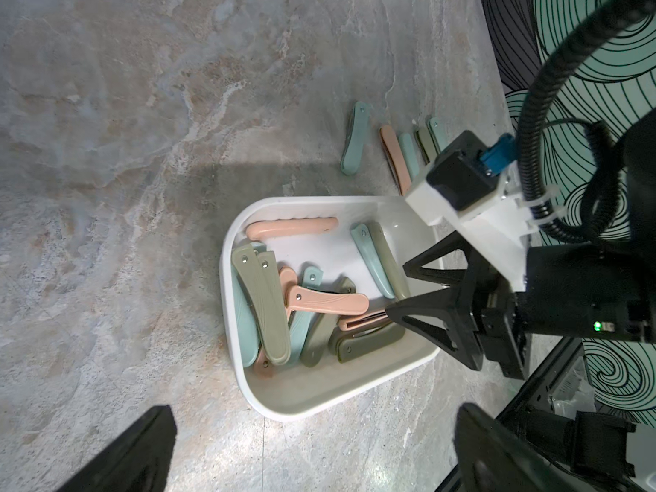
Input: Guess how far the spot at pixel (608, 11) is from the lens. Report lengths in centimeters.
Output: 10.6 centimeters
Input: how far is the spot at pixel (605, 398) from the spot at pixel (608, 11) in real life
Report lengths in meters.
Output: 0.862 meters
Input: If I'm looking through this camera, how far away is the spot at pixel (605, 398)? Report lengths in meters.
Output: 0.667 meters
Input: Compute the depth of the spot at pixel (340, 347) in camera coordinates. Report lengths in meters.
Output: 0.296 meters
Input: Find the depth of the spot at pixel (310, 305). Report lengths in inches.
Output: 11.1 inches
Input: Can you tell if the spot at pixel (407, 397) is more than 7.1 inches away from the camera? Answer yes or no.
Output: yes
